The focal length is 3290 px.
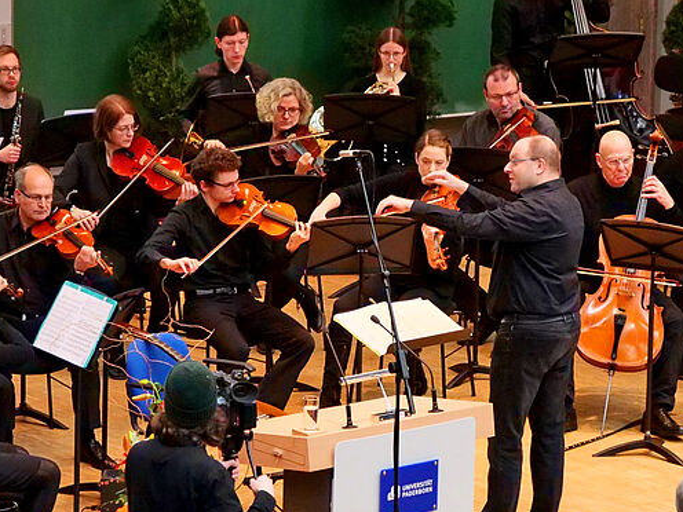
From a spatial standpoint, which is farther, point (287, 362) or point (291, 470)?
point (287, 362)

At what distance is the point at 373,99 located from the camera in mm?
17488

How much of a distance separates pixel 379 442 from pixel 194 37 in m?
9.89

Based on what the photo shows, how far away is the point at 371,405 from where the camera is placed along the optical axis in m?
12.8

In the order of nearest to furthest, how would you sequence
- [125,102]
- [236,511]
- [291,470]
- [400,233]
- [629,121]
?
[236,511] < [291,470] < [400,233] < [125,102] < [629,121]

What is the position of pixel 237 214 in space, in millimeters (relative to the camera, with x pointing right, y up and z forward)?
(-500, 202, 15810)

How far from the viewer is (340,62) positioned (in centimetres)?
2464

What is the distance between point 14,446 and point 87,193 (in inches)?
152

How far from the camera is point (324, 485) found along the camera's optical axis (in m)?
12.1

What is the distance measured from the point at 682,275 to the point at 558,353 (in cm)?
317

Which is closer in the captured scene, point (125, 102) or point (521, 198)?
point (521, 198)

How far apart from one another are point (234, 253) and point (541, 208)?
3063 mm

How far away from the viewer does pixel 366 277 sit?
1630cm

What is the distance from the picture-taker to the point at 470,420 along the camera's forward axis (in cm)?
1285

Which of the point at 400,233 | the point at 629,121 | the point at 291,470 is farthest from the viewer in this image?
the point at 629,121

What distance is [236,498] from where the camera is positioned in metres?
10.2

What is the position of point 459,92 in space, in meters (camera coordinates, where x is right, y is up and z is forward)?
(0.94, 1.30, 26.23)

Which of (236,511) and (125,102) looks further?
(125,102)

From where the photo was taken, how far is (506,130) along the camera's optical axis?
59.3 ft

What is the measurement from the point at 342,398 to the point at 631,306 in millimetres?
1525

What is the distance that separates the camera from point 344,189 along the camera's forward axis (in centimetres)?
1744

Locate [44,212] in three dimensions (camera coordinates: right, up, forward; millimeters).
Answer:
(-1363, 199, 15093)

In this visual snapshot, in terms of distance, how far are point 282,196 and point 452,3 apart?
9257 mm
